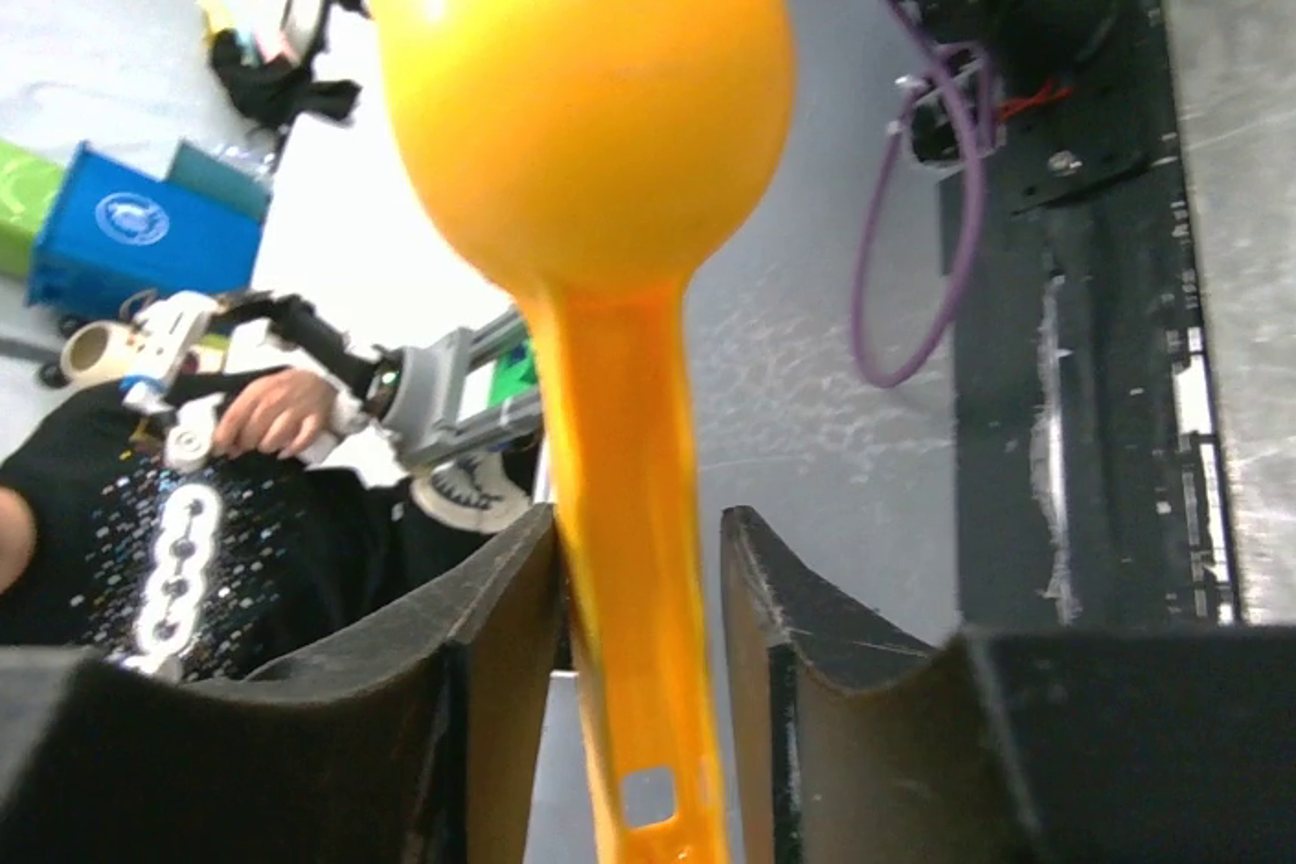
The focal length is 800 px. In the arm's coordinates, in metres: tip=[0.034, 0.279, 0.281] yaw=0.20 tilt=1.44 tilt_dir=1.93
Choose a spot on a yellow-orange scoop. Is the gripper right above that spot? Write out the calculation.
Yellow-orange scoop: at (592, 92)
Where the gripper would land: (1215, 683)
Gap right in the picture ≈ 0.055 m, after correcting for the viewing angle (in raw pixels, the point is left of the landing spot)
Gap up in the picture ≈ 0.028 m
Picture right, in the arm's axes = (cos(yaw), sin(yaw)) = (cos(0.20), sin(0.20)) = (0.980, 0.199)
Picture up, in the arm's axes = (-sin(yaw), cos(yaw)) = (-0.199, 0.980)
Move = gap right × picture right + gap up × picture up = 0.055 × (0.980, 0.199) + 0.028 × (-0.199, 0.980) = (0.048, 0.038) m
Goal = tip + move = (0.034, 0.279) + (0.048, 0.038) = (0.082, 0.317) m
Length of the move = √(0.048² + 0.038²) = 0.061 m
Lined up (within 0.02 m)? 0.061 ≥ 0.02, so no
